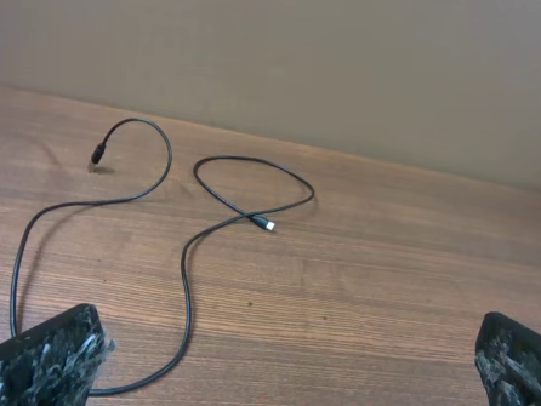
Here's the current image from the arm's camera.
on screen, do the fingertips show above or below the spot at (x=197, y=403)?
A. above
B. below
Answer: A
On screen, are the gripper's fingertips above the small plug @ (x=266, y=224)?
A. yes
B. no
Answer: B
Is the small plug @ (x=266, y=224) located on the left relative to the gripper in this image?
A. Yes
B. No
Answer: A
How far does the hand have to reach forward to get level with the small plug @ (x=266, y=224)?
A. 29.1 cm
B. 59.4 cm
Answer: A
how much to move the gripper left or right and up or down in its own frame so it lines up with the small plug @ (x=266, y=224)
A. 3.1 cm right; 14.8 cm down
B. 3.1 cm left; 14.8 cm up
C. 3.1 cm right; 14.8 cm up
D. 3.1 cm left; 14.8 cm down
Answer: D
